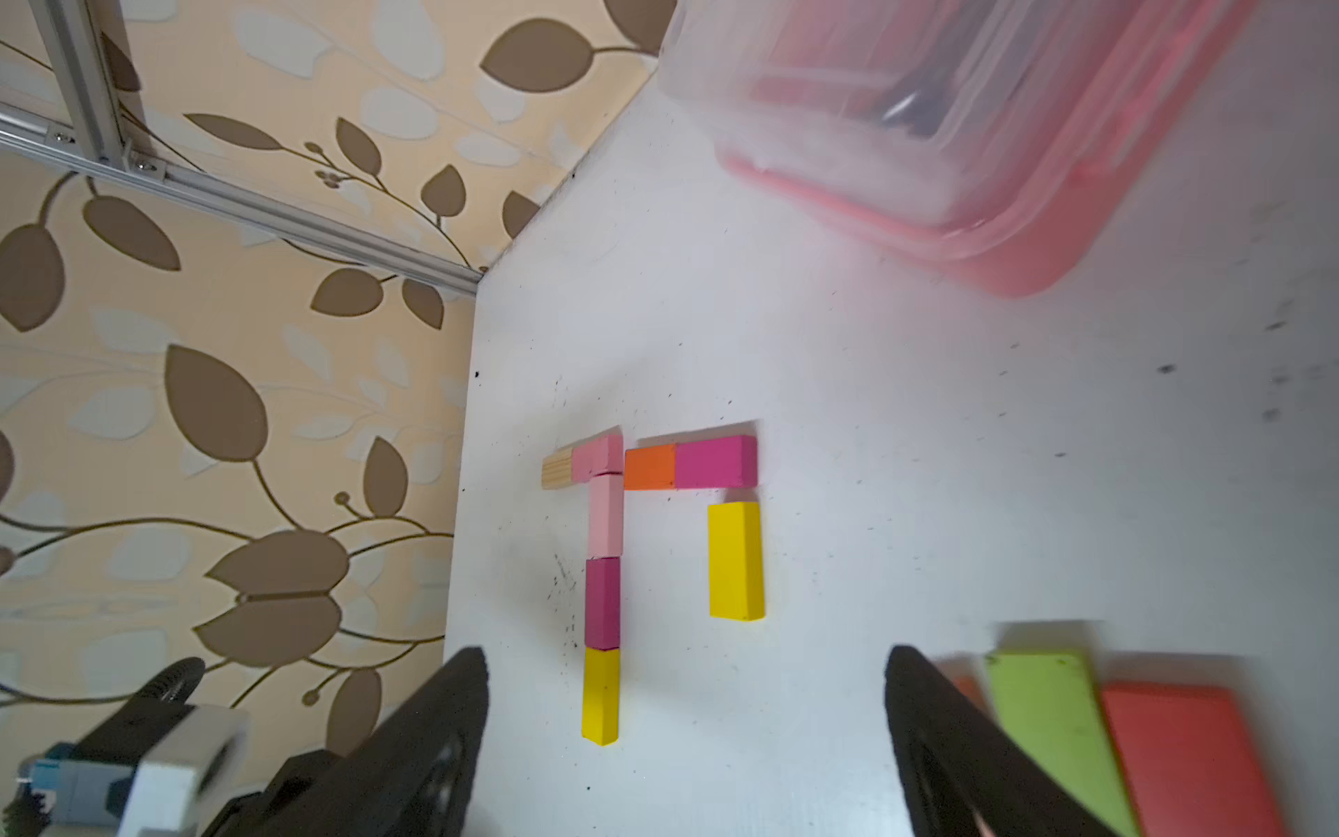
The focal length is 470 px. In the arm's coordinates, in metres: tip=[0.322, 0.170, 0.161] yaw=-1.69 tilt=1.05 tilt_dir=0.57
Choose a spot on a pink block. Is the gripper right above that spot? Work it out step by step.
Pink block: pixel (598, 455)
Spot straight below the gripper: (960, 615)
Offset right in the picture ≈ -0.256 m
Offset up in the picture ≈ 0.093 m
Picture right, in the arm's axes = (cos(yaw), sin(yaw)) = (cos(-1.69), sin(-1.69)) = (-0.119, -0.993)
Picture up, in the arm's axes = (-sin(yaw), cos(yaw)) = (0.993, -0.119)
Move = offset right × picture right + offset up × picture up = -0.256 × (-0.119, -0.993) + 0.093 × (0.993, -0.119) = (0.123, 0.243) m
New position = tip + move = (0.322, 0.170) + (0.123, 0.243) = (0.445, 0.413) m
Length of the move = √(0.123² + 0.243²) = 0.272 m
Lined up (within 0.02 m)? 0.272 ≥ 0.02, so no
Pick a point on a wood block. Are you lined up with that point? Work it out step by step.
Wood block: pixel (559, 470)
Spot straight below the gripper: (960, 615)
Offset right in the picture ≈ -0.326 m
Offset up in the picture ≈ 0.090 m
Picture right, in the arm's axes = (cos(yaw), sin(yaw)) = (cos(-1.69), sin(-1.69)) = (-0.119, -0.993)
Picture up, in the arm's axes = (-sin(yaw), cos(yaw)) = (0.993, -0.119)
Move = offset right × picture right + offset up × picture up = -0.326 × (-0.119, -0.993) + 0.090 × (0.993, -0.119) = (0.128, 0.313) m
New position = tip + move = (0.322, 0.170) + (0.128, 0.313) = (0.450, 0.483) m
Length of the move = √(0.128² + 0.313²) = 0.338 m
Lined up (within 0.02 m)? 0.338 ≥ 0.02, so no
